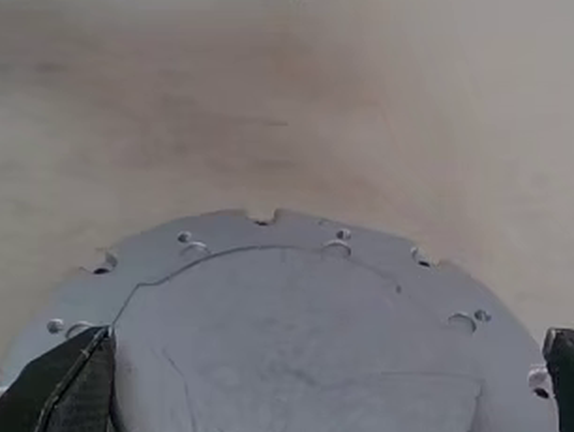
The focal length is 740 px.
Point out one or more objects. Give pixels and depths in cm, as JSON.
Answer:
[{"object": "lid", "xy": [289, 359], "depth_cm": 10.6}]

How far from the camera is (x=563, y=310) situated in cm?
17.2

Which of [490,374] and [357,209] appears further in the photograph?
[357,209]

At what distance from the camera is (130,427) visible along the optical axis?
9.6 centimetres

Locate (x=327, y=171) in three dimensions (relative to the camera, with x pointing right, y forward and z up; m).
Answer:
(0.011, 0.206, 0.012)

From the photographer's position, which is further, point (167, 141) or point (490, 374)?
point (167, 141)

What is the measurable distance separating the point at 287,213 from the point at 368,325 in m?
0.033

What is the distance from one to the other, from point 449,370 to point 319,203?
9.4 cm

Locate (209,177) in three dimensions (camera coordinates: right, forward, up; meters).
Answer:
(-0.021, 0.201, 0.010)

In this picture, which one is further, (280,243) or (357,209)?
(357,209)

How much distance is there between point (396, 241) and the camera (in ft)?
0.439

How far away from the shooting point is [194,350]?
0.107 metres

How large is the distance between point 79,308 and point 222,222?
0.031 meters

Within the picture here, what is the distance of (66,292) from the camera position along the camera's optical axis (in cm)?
11.9

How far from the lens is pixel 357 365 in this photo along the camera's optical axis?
0.106 metres

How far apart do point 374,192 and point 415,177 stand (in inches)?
0.55

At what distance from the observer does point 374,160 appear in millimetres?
211

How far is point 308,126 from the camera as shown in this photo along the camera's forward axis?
8.75 inches
